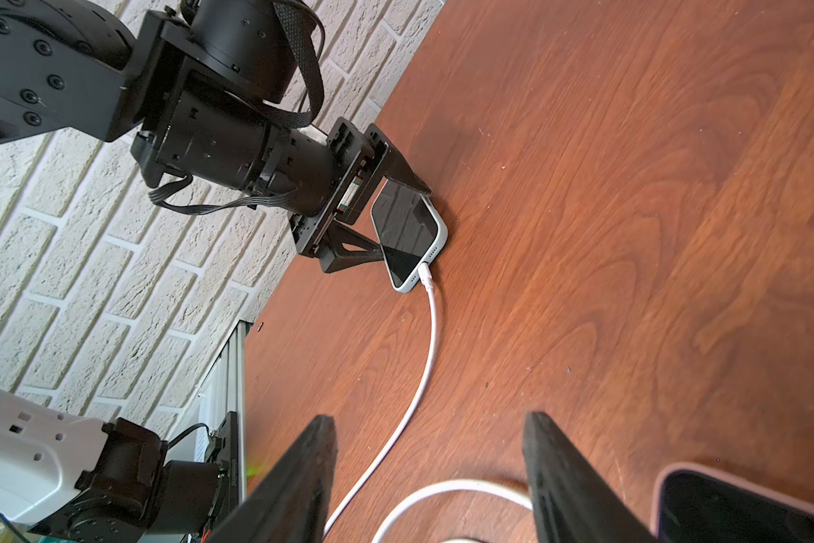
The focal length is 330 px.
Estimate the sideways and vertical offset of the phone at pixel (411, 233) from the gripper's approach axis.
Left 2.5 cm, then down 4.5 cm

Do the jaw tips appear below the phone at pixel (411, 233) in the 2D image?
Yes

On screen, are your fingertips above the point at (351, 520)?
Yes

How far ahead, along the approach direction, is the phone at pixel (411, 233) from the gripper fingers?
23.3 cm

